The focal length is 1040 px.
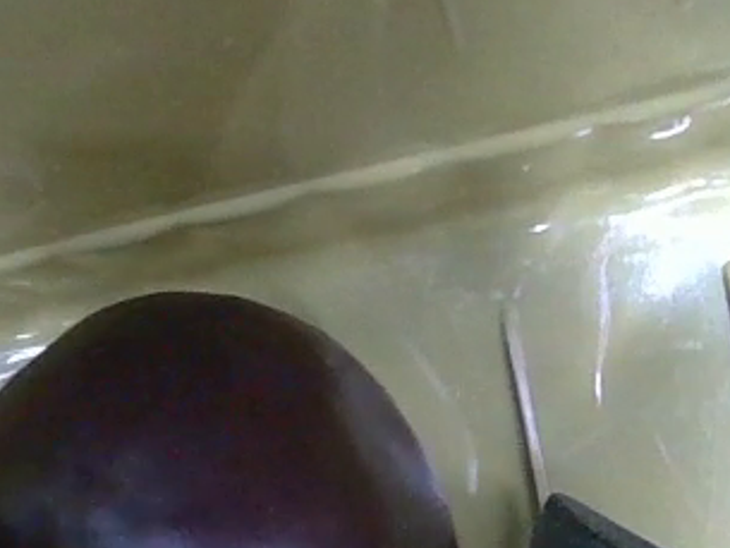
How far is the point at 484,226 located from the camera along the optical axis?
15.6cm

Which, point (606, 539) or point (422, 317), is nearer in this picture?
point (606, 539)

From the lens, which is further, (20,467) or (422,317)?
(422,317)

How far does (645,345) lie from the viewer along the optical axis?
157 millimetres

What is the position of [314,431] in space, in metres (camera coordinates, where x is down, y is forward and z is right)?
(0.018, 0.118, -0.006)

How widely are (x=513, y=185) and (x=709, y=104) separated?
3.1cm

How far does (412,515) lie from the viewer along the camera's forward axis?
12.6 centimetres

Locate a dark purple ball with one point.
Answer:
(178, 503)

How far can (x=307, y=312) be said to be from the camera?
6.38 inches

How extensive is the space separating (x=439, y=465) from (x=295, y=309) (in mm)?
33

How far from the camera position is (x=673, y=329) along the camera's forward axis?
0.156 metres

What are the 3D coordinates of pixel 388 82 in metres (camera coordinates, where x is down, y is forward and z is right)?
(-0.030, 0.169, 0.003)

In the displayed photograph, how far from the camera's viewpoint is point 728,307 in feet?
0.508

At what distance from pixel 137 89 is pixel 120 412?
0.246ft

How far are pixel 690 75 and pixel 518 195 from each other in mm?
33

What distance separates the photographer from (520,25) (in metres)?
0.167

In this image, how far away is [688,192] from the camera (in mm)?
153
